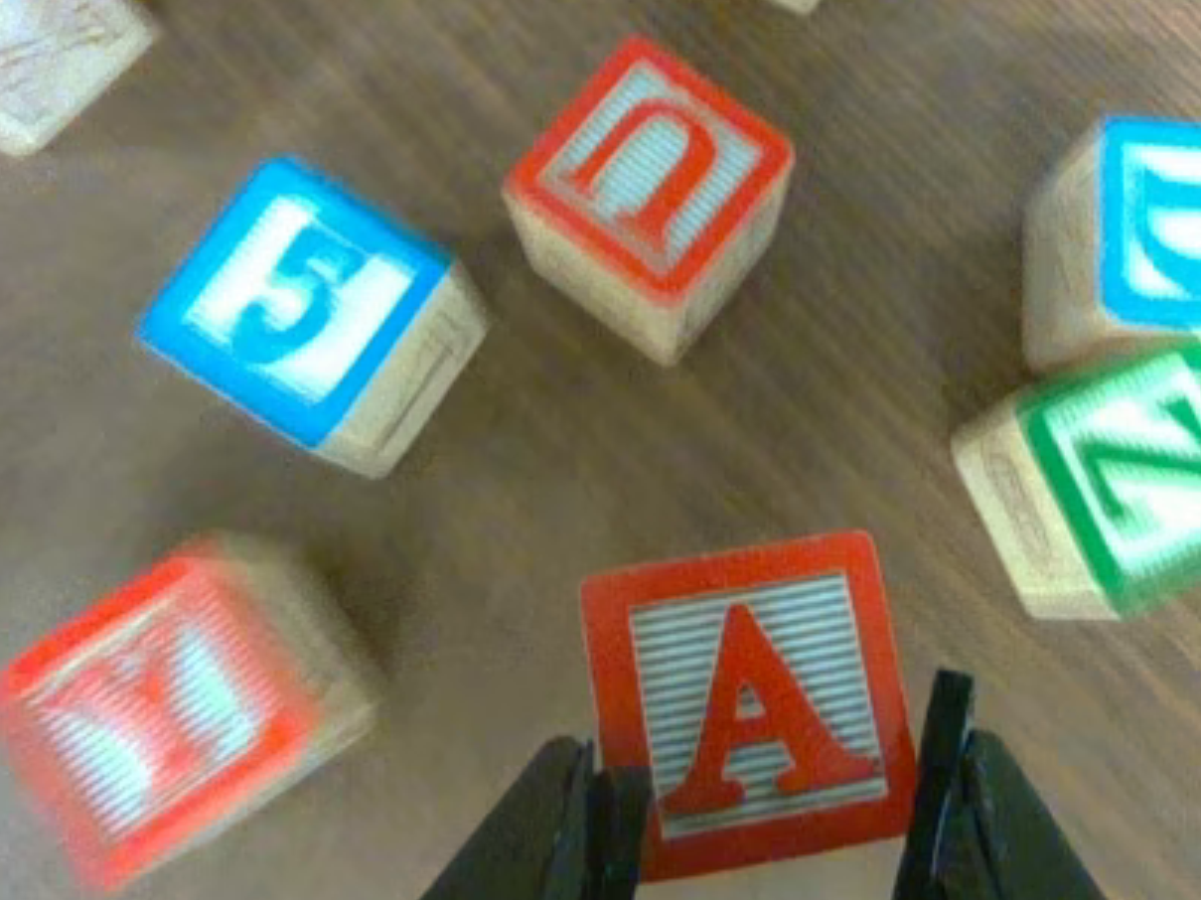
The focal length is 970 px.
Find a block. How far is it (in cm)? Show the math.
Location: (317, 314)
Opposite edges: (202, 238), (442, 394)
Apparent size = √((442 - 202)² + (394 - 238)²) = 286 px
Real size ≈ 3.9 cm
Depth = focal length × real size / apparent size = 970 × 3.9 / 286 = 13.2 cm
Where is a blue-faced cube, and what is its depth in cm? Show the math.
Location: (1172, 210)
Opposite edges: (1168, 122), (1171, 331)
Apparent size = √((1171 - 1168)² + (331 - 122)²) = 209 px
Real size ≈ 3.1 cm
Depth = focal length × real size / apparent size = 970 × 3.1 / 209 = 14.4 cm
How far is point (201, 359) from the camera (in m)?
0.126
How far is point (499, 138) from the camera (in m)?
0.165
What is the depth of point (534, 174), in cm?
13.2
